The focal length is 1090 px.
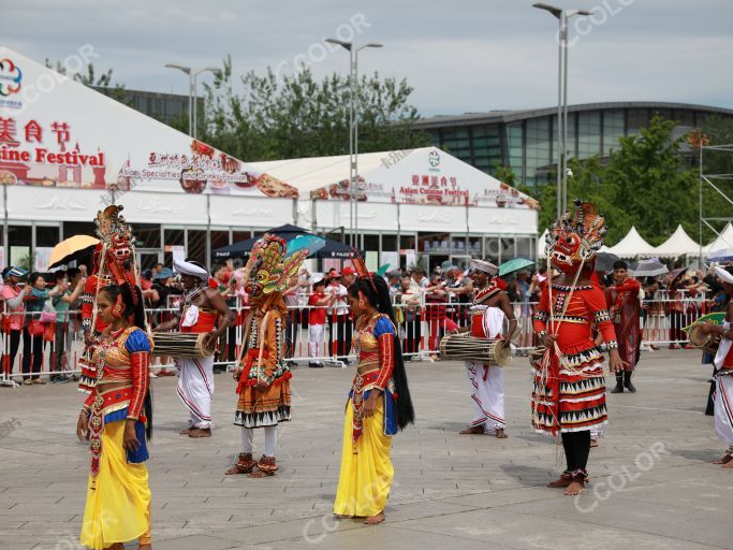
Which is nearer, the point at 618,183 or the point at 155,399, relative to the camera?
the point at 155,399

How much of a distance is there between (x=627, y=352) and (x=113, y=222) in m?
8.49

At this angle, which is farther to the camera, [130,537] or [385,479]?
[385,479]

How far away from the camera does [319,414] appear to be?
13.7 metres

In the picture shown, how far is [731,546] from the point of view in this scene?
277 inches

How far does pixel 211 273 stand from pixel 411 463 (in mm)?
13414

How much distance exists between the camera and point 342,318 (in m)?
20.5

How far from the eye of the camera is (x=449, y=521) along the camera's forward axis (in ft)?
25.4

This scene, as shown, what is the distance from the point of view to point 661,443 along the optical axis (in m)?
11.5

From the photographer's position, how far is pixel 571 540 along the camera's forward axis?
23.6 feet

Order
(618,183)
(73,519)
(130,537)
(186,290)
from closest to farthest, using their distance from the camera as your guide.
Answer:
(130,537) → (73,519) → (186,290) → (618,183)

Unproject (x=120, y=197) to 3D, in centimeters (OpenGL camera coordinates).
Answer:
(-645, 204, -2874)

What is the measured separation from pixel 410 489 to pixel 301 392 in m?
7.18

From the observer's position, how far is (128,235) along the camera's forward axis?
36.8 feet

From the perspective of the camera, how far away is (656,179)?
159ft

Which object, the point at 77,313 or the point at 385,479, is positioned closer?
the point at 385,479

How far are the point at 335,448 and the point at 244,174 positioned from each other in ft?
68.9

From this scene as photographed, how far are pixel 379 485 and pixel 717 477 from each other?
11.2 feet

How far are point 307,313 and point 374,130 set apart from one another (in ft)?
150

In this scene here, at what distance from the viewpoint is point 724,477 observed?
950 centimetres

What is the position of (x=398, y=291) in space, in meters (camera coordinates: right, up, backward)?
(0.66, -0.34, -22.47)

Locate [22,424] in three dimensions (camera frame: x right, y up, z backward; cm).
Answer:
(-402, -175, -1278)

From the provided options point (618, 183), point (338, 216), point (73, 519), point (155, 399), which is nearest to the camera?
point (73, 519)
